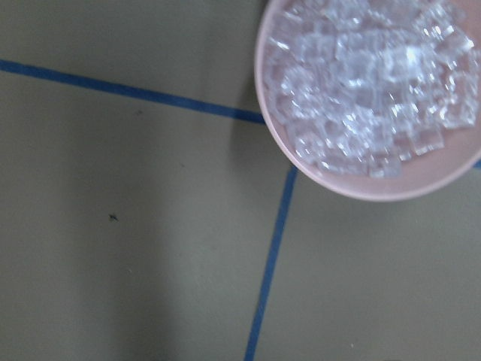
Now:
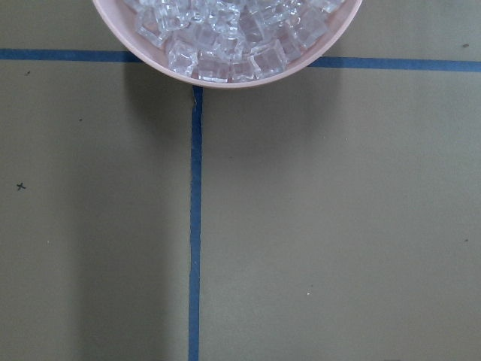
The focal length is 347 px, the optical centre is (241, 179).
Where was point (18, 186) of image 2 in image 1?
[110, 217]
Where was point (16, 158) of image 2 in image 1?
[114, 190]
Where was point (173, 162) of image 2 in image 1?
[260, 217]
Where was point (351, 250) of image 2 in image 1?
[395, 315]
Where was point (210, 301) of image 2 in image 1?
[267, 342]
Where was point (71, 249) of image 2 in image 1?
[153, 280]
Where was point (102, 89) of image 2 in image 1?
[208, 140]
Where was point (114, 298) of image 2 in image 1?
[184, 328]
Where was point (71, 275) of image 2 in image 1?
[148, 303]
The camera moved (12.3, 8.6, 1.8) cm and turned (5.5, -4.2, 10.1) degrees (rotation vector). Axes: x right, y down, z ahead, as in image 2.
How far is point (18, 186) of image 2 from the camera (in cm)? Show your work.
Match in image 1: (110, 217)
Lens distortion: small
Without the rotation = (110, 217) rotated by (-5.5, 4.2, -10.1) degrees = (148, 270)
Parallax in x = 148 − 18 = 130 px
Pixels from centre = 148 − 241 = -93 px
Depth = (focal length × move right − pixels from centre × move ahead) / parallax = (347 × 12.3 − (-93) × 1.8) / 130 = (4268.1 − (-167.4)) / 130 = 4435.5 / 130 = 34.1 cm
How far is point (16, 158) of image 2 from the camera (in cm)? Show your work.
Match in image 1: (114, 190)
Lens distortion: small
Without the rotation = (114, 190) rotated by (-5.5, 4.2, -10.1) degrees = (148, 242)
Parallax in x = 148 − 16 = 132 px
Pixels from centre = 148 − 241 = -93 px
Depth = (focal length × move right − pixels from centre × move ahead) / parallax = (347 × 12.3 − (-93) × 1.8) / 132 = (4268.1 − (-167.4)) / 132 = 4435.5 / 132 = 33.6 cm
